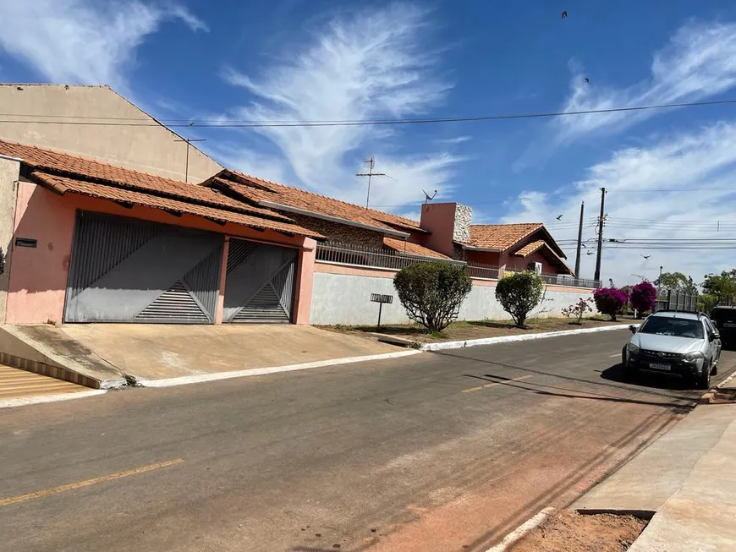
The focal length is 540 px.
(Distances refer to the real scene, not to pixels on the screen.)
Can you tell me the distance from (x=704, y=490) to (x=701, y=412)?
464 centimetres

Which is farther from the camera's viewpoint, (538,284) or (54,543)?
(538,284)

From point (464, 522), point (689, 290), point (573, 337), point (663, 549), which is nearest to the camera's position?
point (663, 549)

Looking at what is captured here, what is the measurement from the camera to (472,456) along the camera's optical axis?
584cm

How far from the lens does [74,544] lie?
3.49 metres

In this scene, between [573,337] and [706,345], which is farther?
[573,337]

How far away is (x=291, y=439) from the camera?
603 centimetres

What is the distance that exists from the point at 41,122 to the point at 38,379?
21848 mm

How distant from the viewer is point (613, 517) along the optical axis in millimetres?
4199

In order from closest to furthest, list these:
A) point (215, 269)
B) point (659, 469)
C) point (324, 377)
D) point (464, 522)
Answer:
point (464, 522) → point (659, 469) → point (324, 377) → point (215, 269)

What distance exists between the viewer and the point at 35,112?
82.7 feet

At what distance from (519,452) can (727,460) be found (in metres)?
2.05

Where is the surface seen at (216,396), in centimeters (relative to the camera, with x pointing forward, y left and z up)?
(805, 227, -180)

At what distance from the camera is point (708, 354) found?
35.8ft

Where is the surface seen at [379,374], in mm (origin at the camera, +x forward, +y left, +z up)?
(10594, -225, -1950)

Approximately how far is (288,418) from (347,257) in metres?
11.5

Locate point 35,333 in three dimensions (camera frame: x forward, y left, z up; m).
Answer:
(9.88, 6.12, -1.06)

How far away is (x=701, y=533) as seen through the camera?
3.64m

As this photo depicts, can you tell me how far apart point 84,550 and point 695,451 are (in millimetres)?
5966

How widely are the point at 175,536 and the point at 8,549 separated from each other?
993 millimetres

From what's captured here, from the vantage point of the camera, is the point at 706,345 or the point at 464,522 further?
the point at 706,345

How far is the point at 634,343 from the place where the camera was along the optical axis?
11.5m

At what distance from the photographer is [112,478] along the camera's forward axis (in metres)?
4.66
